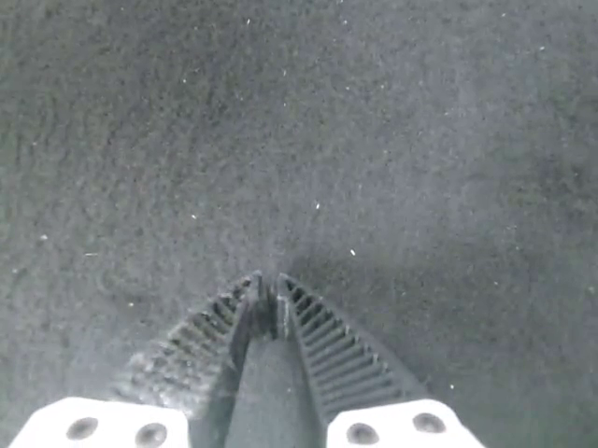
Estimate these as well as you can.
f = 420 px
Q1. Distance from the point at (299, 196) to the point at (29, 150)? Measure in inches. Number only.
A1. 3.7

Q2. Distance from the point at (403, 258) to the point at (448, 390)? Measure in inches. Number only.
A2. 1.8

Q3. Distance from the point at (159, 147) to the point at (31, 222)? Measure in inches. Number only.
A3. 1.9

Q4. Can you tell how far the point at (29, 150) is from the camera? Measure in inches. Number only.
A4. 5.6

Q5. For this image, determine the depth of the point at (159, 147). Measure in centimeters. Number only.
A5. 14.5

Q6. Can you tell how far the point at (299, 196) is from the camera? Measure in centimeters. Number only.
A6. 14.6

